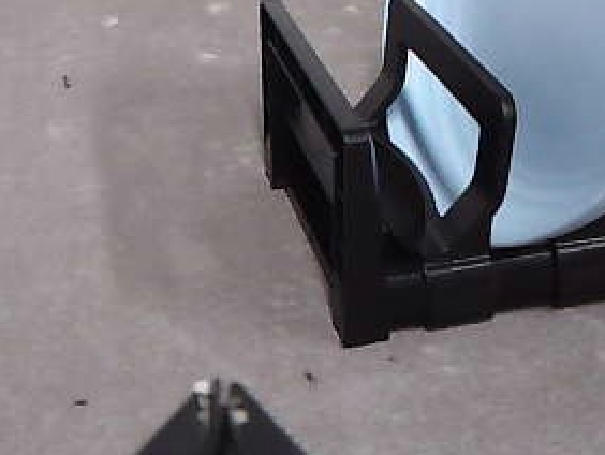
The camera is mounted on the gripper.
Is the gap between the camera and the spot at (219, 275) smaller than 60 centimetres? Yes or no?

yes

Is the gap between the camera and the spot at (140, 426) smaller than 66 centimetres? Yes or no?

yes

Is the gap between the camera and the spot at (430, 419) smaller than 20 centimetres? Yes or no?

no

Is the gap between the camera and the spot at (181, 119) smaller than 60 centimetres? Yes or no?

yes

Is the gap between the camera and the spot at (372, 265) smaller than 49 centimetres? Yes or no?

yes

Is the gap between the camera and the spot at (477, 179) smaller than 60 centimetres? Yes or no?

yes

